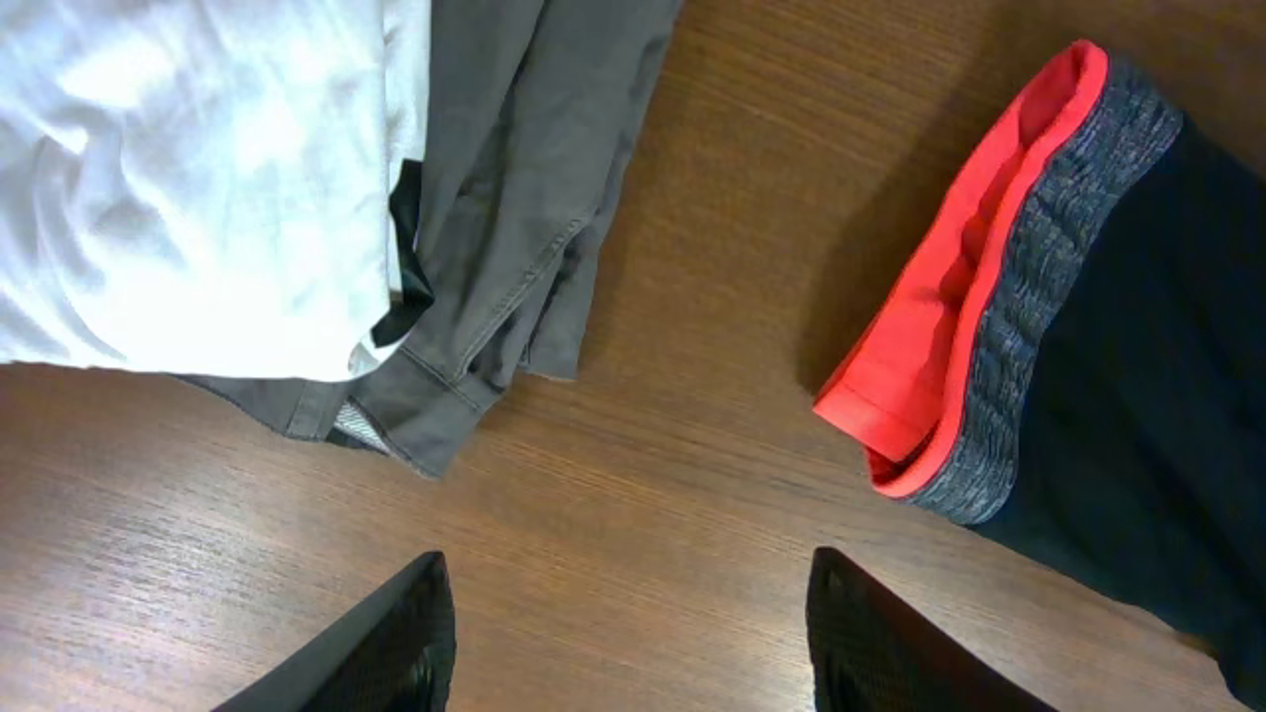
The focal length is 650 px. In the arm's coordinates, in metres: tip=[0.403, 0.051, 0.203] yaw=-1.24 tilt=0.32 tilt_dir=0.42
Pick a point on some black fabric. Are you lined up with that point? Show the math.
Black fabric: pixel (1132, 511)
Spot straight below the gripper: (645, 369)
Offset right in the picture ≈ 0.215 m
Offset up in the picture ≈ -0.055 m
Picture right, in the arm's axes = (cos(yaw), sin(yaw)) = (cos(-1.24), sin(-1.24)) = (0.325, -0.946)
Picture up, in the arm's axes = (-sin(yaw), cos(yaw)) = (0.946, 0.325)
Move = offset right · picture right + offset up · picture up = 0.215 · (0.325, -0.946) + (-0.055) · (0.946, 0.325) = (0.018, -0.221) m
Target = tip + move = (0.403, 0.051) + (0.018, -0.221) = (0.421, -0.170) m
Distance to move = √(0.018² + (-0.221)²) = 0.222 m
Lined up (within 0.02 m)? 0.222 ≥ 0.02, so no
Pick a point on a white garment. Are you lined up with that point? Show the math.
White garment: pixel (212, 121)
Spot straight below the gripper: (645, 369)
Offset right in the picture ≈ -0.139 m
Offset up in the picture ≈ 0.091 m
Picture right, in the arm's axes = (cos(yaw), sin(yaw)) = (cos(-1.24), sin(-1.24)) = (0.325, -0.946)
Picture up, in the arm's axes = (-sin(yaw), cos(yaw)) = (0.946, 0.325)
Move = offset right · picture right + offset up · picture up = -0.139 · (0.325, -0.946) + 0.091 · (0.946, 0.325) = (0.041, 0.161) m
Target = tip + move = (0.403, 0.051) + (0.041, 0.161) = (0.444, 0.212) m
Distance to move = √(0.041² + 0.161²) = 0.166 m
Lined up (within 0.02 m)? 0.166 ≥ 0.02, so no
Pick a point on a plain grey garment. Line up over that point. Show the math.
Plain grey garment: pixel (542, 62)
Spot straight below the gripper: (645, 369)
Offset right in the picture ≈ -0.041 m
Offset up in the picture ≈ 0.124 m
Picture right, in the arm's axes = (cos(yaw), sin(yaw)) = (cos(-1.24), sin(-1.24)) = (0.325, -0.946)
Picture up, in the arm's axes = (-sin(yaw), cos(yaw)) = (0.946, 0.325)
Move = offset right · picture right + offset up · picture up = -0.041 · (0.325, -0.946) + 0.124 · (0.946, 0.325) = (0.104, 0.079) m
Target = tip + move = (0.403, 0.051) + (0.104, 0.079) = (0.507, 0.130) m
Distance to move = √(0.104² + 0.079²) = 0.131 m
Already lined up (within 0.02 m)? 0.131 ≥ 0.02, so no
